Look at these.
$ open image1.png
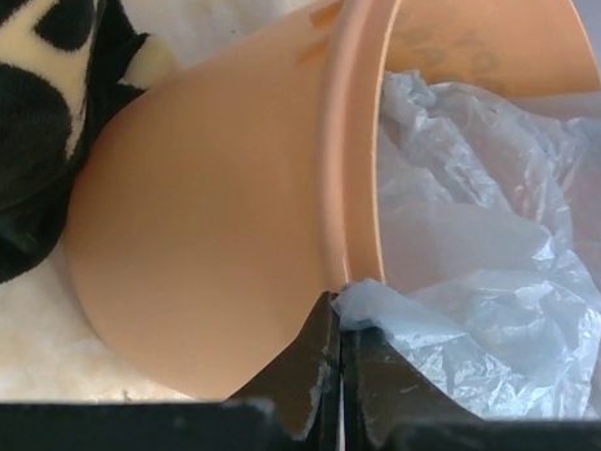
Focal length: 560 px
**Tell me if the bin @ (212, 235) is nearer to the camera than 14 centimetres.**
Nope.

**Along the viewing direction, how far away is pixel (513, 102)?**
Pixel (513, 102) has a depth from the camera of 29.5 centimetres.

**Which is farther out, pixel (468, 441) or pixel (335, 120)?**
Of pixel (468, 441) and pixel (335, 120), the camera is farther from pixel (335, 120).

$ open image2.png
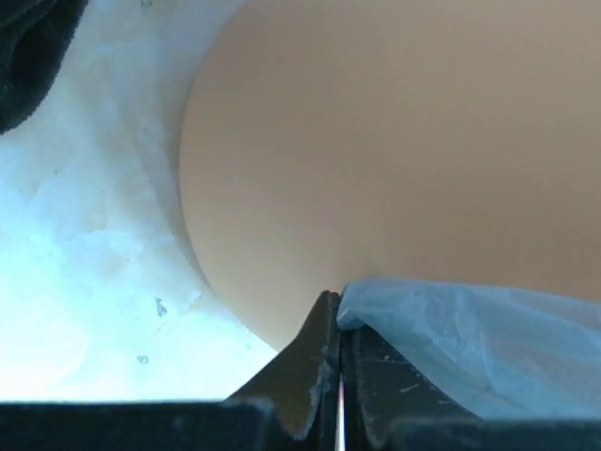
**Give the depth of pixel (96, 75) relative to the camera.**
The range from the camera to pixel (96, 75) is 23.2 centimetres.

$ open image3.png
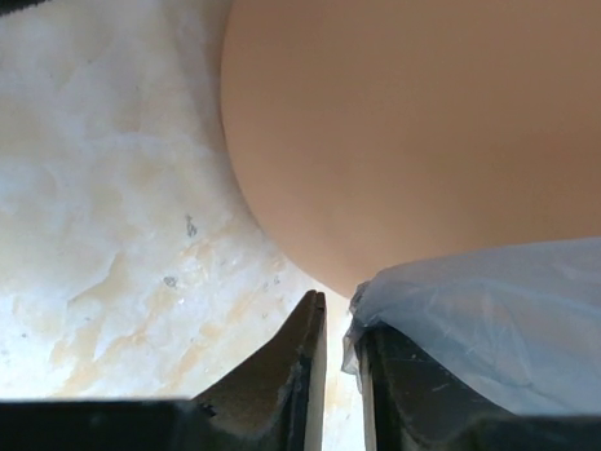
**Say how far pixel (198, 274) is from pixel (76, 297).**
Between pixel (198, 274) and pixel (76, 297), the distance is 5.2 centimetres.

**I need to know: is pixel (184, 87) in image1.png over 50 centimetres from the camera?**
Nope.

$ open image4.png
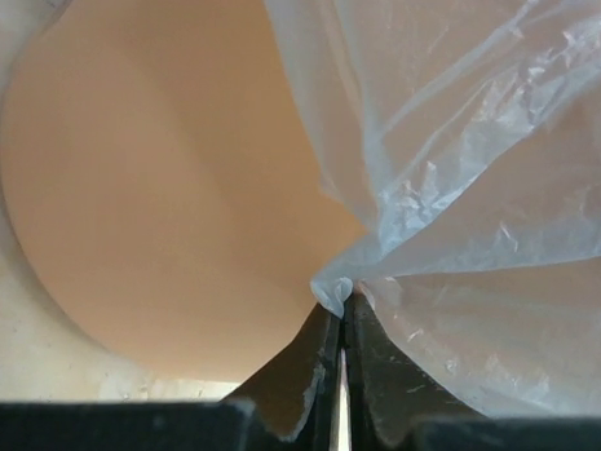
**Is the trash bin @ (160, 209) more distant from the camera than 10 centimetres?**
Yep.

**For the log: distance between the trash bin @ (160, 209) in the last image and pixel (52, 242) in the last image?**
A straight line from the trash bin @ (160, 209) in the last image to pixel (52, 242) in the last image would be 5.9 centimetres long.

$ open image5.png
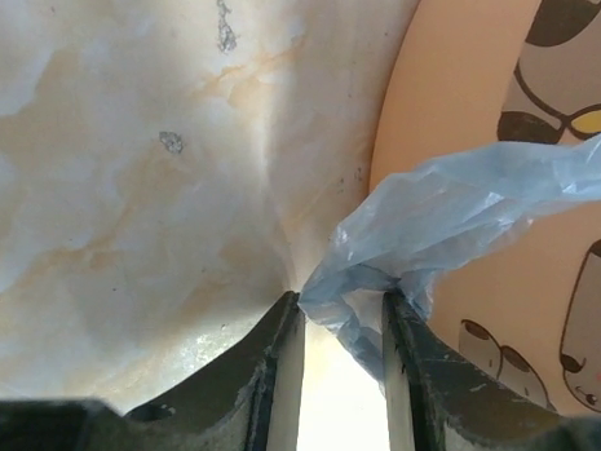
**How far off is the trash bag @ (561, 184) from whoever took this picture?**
The trash bag @ (561, 184) has a depth from the camera of 10.3 centimetres.

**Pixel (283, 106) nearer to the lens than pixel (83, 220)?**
Nope.

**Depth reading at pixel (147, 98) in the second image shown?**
Looking through the camera, pixel (147, 98) in the second image shown is about 24.6 centimetres away.

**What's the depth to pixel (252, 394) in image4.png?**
The z-distance from the camera to pixel (252, 394) in image4.png is 8.3 centimetres.

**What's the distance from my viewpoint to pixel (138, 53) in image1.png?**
The z-distance from the camera to pixel (138, 53) in image1.png is 35.6 centimetres.

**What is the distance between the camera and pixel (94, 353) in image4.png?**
In camera coordinates, pixel (94, 353) in image4.png has a depth of 26.4 centimetres.

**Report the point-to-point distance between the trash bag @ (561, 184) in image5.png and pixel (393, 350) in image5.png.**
Pixel (393, 350) in image5.png lies at a distance from the trash bag @ (561, 184) in image5.png of about 4.7 centimetres.

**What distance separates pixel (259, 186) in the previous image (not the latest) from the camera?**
From where the picture was taken, pixel (259, 186) in the previous image (not the latest) is about 18.0 centimetres away.

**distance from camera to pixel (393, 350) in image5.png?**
Relative to the camera, pixel (393, 350) in image5.png sits at a depth of 11.4 centimetres.

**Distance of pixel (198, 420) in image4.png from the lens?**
Pixel (198, 420) in image4.png is at a depth of 3.4 centimetres.

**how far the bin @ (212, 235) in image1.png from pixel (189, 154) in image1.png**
The distance of the bin @ (212, 235) in image1.png from pixel (189, 154) in image1.png is about 3.8 centimetres.

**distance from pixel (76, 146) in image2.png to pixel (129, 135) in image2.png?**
Taking depth into account, pixel (76, 146) in image2.png and pixel (129, 135) in image2.png are 2.2 centimetres apart.

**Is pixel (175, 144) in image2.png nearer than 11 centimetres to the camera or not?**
Nope.

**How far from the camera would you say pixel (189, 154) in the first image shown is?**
The estimated depth of pixel (189, 154) in the first image shown from the camera is 23.1 centimetres.

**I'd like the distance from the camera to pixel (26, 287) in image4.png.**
Pixel (26, 287) in image4.png lies at roughly 24.6 centimetres from the camera.

